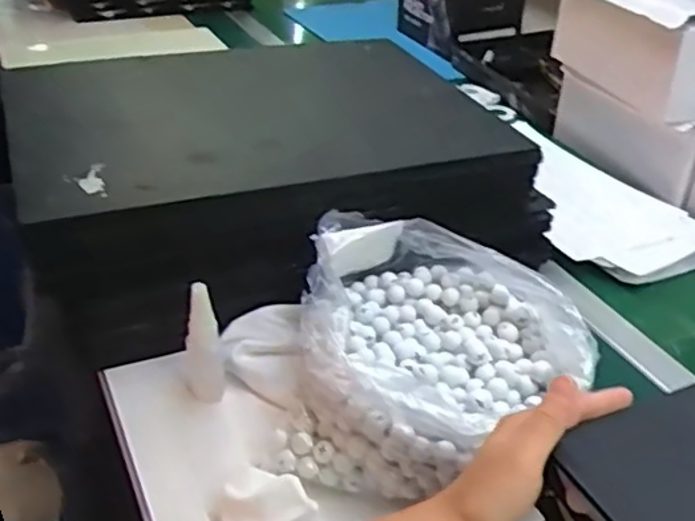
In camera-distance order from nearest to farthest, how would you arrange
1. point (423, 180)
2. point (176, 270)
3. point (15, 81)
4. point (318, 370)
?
point (318, 370) → point (176, 270) → point (423, 180) → point (15, 81)

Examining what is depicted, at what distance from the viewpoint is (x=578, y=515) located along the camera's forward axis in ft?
1.401

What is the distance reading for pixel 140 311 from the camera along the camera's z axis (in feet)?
2.200

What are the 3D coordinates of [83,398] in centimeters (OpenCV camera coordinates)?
(-34.3, 17.9, 100.6)

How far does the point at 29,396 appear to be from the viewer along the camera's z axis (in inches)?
39.37

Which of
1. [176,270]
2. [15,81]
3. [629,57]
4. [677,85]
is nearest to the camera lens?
[176,270]

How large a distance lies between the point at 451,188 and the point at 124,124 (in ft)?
1.048

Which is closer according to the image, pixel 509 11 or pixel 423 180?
pixel 423 180

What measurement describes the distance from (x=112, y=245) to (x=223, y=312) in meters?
0.111

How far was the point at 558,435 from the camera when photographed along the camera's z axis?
416mm

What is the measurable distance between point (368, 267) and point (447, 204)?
13.1cm

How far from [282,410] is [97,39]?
3.081 feet

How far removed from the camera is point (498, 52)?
143.3cm

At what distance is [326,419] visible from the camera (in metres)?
0.556

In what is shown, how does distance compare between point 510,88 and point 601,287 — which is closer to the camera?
point 601,287

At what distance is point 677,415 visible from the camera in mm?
463

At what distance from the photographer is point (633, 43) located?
38.51 inches

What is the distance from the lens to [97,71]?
882mm

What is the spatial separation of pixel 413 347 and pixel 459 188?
0.679 feet

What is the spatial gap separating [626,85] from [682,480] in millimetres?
730

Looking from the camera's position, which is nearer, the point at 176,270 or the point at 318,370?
the point at 318,370

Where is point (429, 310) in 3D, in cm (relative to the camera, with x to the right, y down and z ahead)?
(7.0, 4.3, 65.6)

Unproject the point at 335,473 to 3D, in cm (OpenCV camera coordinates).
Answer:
(-0.9, 15.3, 55.3)
